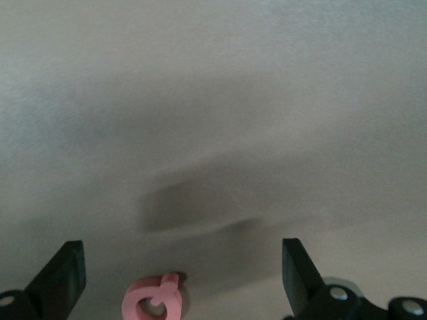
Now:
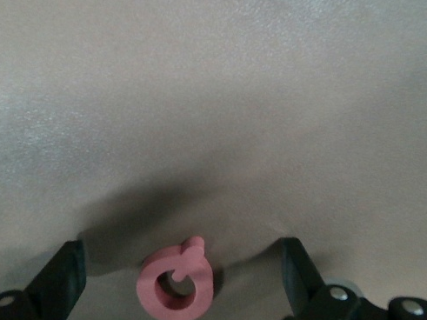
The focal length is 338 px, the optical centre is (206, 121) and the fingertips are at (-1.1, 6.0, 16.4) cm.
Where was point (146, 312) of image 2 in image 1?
out of view
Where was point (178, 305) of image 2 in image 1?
out of view
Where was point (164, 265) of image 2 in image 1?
[145, 293]
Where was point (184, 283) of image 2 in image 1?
[160, 307]
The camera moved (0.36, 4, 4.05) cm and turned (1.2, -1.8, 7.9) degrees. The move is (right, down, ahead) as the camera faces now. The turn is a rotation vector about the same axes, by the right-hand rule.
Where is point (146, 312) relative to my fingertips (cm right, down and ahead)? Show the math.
In image 1: out of view, so can't triangulate
Depth ≈ 15.2 cm
Right of the camera = (x - centre x) · depth / focal length = (146 - 206) · 15.2 / 338 = -2.7 cm
Down from the camera = (y - centre y) · depth / focal length = (312 - 121) · 15.2 / 338 = 8.6 cm
Offset = (right, down, depth) - fingertips = (-2.7, 8.6, 15.2) - (-1.1, 6.0, 16.4) = (-1.6, 2.6, -1.2) cm
Is that point where the fingertips would close? no
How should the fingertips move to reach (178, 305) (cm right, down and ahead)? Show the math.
In image 1: out of view, so can't triangulate
Depth ≈ 14.4 cm
Right of the camera = (x - centre x) · depth / focal length = (178 - 206) · 14.4 / 338 = -1.2 cm
Down from the camera = (y - centre y) · depth / focal length = (305 - 121) · 14.4 / 338 = 7.8 cm
Offset = (right, down, depth) - fingertips = (-1.2, 7.8, 14.4) - (-1.1, 6.0, 16.4) = (-0.1, 1.8, -2.0) cm
Is that point where the fingertips would close? maybe
